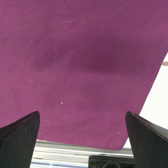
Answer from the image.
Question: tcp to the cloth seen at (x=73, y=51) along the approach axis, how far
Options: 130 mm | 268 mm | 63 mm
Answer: 63 mm

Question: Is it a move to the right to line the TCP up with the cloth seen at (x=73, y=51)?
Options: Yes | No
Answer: No

